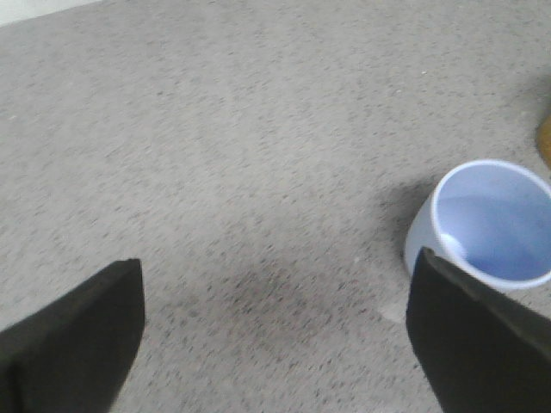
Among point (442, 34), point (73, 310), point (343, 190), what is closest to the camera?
point (73, 310)

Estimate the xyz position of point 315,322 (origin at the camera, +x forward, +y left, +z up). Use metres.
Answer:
(0.322, -0.030, -0.103)

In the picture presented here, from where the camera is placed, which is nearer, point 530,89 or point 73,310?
point 73,310

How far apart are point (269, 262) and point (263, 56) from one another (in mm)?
208

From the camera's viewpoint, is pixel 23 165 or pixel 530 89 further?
pixel 530 89

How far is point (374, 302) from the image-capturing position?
328 millimetres

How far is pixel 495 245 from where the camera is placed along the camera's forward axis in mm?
306

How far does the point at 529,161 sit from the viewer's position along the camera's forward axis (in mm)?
378

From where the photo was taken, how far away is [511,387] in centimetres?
7.2

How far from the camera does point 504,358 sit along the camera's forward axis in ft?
0.24

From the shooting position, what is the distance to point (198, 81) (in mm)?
409

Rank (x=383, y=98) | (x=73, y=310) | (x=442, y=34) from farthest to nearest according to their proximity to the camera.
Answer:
1. (x=442, y=34)
2. (x=383, y=98)
3. (x=73, y=310)

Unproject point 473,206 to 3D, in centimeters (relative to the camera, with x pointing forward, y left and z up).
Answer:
(30.4, -14.1, -1.4)

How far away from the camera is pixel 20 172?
0.37 meters

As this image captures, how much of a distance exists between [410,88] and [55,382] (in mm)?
397

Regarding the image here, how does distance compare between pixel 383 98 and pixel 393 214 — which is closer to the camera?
pixel 393 214

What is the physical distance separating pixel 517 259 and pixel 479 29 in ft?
0.87

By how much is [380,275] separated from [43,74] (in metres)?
0.36

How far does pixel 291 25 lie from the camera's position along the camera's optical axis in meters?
0.44

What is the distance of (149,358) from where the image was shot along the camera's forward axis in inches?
12.25

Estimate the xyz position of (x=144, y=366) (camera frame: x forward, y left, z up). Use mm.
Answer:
(309, 96, -130)

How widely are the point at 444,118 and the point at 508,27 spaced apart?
0.14m

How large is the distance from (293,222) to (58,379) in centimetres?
28.7
